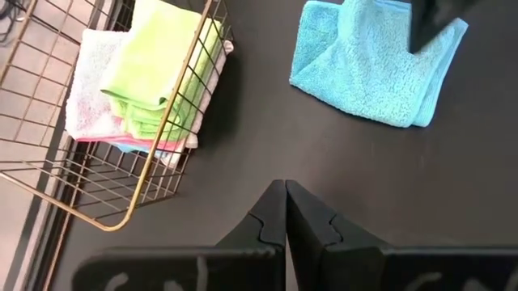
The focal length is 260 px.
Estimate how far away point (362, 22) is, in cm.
31.6
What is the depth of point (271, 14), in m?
0.36
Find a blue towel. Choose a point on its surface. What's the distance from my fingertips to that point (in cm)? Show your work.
Where the fingertips would meet: pixel (285, 194), depth ≈ 11.0 cm
Blue towel: pixel (357, 69), depth ≈ 31.5 cm
Ahead = object depth − fingertip depth = 31.5 − 11.0 = 20.5 cm
Right of the fingertips ≈ 10.6 cm
Down from the fingertips ≈ -11.5 cm
Distance = √(ahead² + right² + down²) = √(20.5² + 10.6² + (-11.5)²) = 25.8 cm
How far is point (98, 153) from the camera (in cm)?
39.4
